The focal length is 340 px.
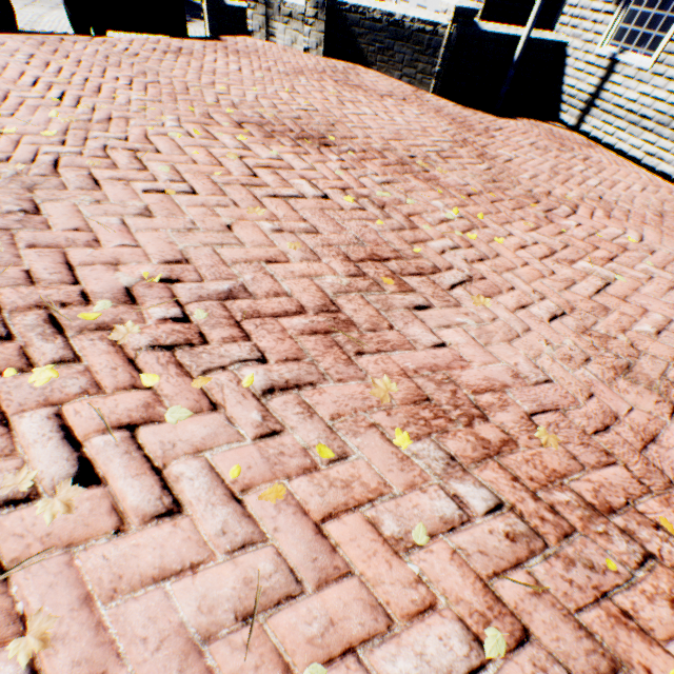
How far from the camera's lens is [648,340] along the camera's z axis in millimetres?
2375

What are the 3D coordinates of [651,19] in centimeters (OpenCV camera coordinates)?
(464, -469, 497)

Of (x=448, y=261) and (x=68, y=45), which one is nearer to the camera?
(x=448, y=261)

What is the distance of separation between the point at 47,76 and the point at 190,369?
4431 millimetres

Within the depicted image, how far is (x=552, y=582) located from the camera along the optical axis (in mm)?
1284

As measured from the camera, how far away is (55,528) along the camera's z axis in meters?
1.12

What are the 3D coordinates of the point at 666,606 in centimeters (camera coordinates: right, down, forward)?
(127, 104, 130)

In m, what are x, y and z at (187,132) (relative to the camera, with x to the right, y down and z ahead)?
(-1.39, -1.92, 3.15)

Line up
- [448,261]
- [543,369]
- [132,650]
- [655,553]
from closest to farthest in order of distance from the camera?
1. [132,650]
2. [655,553]
3. [543,369]
4. [448,261]

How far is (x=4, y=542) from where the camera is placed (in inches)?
42.4

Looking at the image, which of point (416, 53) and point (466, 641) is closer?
point (466, 641)

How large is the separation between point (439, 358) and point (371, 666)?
1.34 metres

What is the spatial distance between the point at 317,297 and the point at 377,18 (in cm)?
601

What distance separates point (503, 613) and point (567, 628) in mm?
234

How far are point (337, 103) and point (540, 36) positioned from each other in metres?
4.14

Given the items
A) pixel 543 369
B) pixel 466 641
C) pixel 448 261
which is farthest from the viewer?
pixel 448 261

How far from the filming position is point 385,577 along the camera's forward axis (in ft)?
3.94

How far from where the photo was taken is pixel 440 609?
46.0 inches

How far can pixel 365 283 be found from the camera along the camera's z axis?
7.27 ft

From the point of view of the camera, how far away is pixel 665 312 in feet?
8.66

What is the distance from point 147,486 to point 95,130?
321cm

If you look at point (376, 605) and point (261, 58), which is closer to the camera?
point (376, 605)

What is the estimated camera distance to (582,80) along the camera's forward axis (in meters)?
5.71
